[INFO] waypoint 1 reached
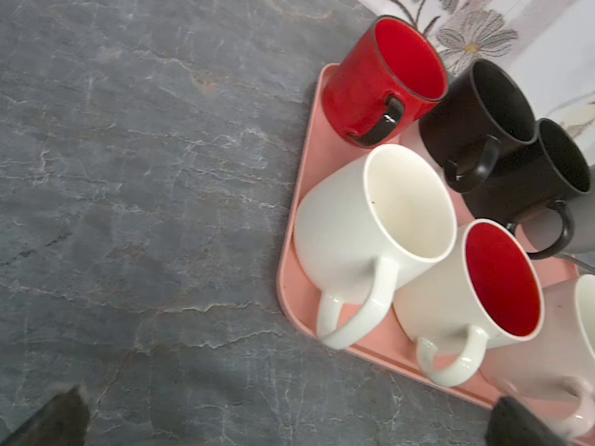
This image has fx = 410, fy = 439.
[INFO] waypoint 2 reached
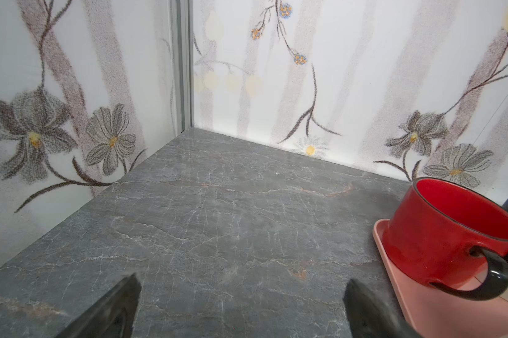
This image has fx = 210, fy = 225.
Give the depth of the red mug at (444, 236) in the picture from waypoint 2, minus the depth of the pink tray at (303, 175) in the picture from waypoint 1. -154 mm.
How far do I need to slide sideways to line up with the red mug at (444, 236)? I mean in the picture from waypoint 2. Right 193 mm.
